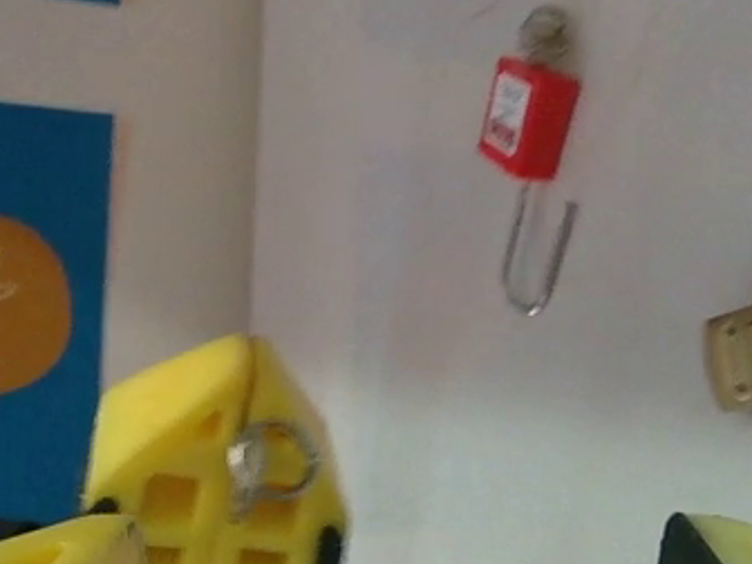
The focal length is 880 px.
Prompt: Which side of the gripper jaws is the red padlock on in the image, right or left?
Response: right

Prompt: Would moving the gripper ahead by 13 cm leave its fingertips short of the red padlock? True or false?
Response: true

